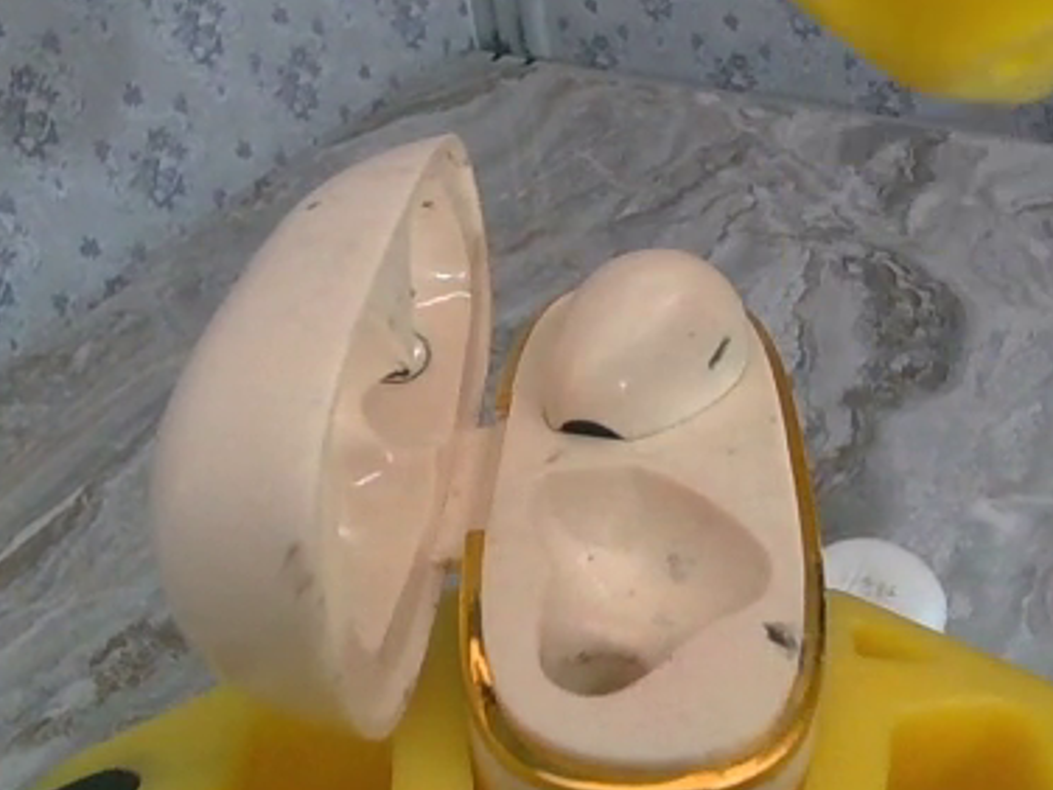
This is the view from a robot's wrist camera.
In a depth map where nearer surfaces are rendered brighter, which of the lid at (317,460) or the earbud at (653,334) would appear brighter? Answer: the lid
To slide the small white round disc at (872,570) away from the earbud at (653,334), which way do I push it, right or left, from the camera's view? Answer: right
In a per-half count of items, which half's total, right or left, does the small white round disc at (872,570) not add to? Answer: left
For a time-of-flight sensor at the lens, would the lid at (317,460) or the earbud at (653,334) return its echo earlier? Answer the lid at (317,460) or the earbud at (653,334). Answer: the lid
